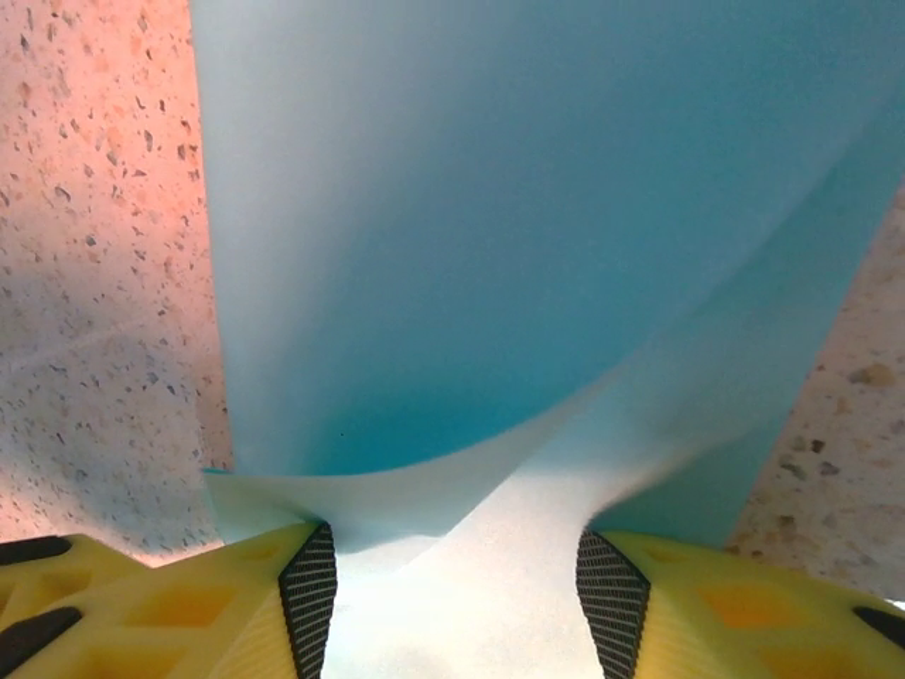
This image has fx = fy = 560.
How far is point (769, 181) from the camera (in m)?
0.061
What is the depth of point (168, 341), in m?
0.117
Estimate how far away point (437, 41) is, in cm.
7.0
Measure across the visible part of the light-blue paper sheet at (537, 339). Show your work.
True size ≈ 9.9 cm
Opposite edges: (222, 339), (822, 339)
Size in pixels = 822 - 222 = 600 px
